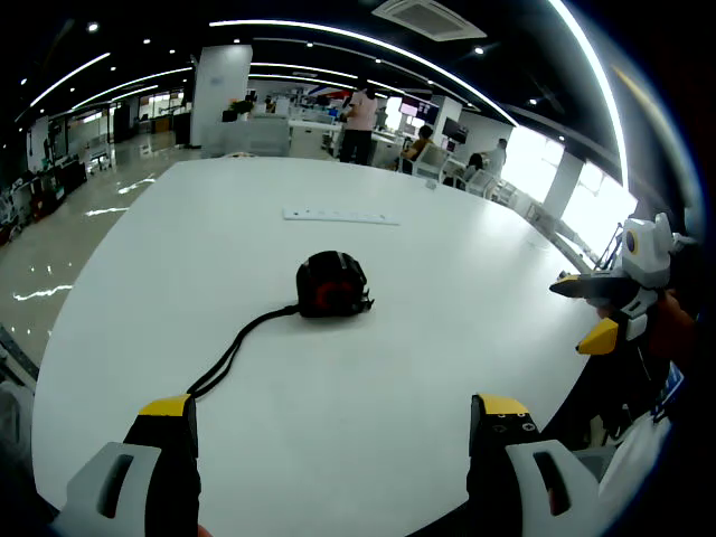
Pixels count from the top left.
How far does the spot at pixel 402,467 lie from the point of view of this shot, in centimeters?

19

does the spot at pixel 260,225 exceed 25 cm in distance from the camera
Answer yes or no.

yes

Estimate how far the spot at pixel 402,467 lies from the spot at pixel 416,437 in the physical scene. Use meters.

0.04

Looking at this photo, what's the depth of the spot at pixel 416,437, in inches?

8

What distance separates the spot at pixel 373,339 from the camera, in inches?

12

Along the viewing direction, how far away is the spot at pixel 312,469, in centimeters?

17

